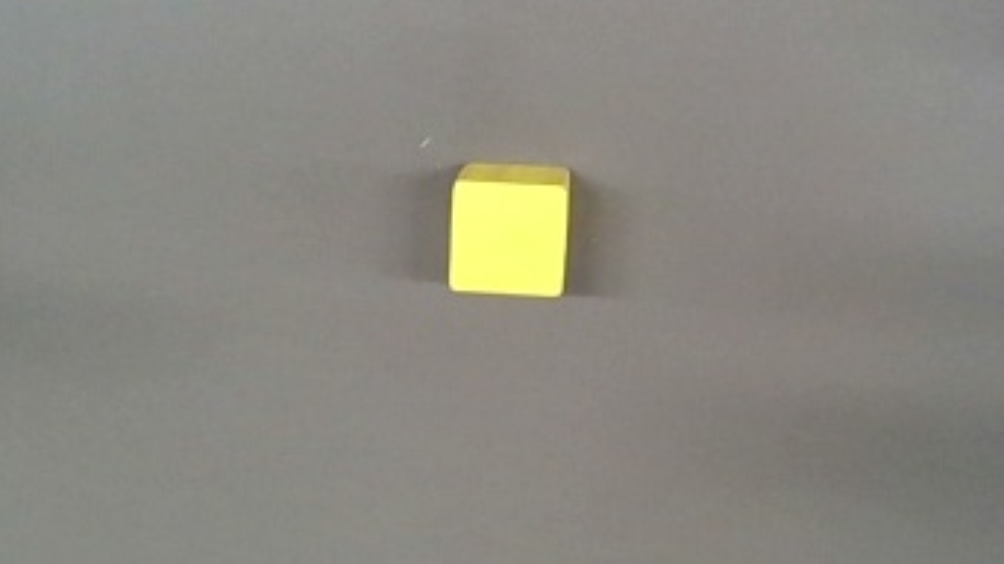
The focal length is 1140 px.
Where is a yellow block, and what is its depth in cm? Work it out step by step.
Location: (506, 207)
Endpoints: (453, 226), (568, 233)
Apparent size = sqrt((568 - 453)**2 + (233 - 226)**2) = 115 px
True size ~ 4.9 cm
Distance from the camera = focal length * true size / apparent size = 1140 * 4.9 / 115 = 48.6 cm
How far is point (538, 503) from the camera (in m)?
0.566
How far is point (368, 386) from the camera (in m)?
0.557
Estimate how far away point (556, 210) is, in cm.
48.4
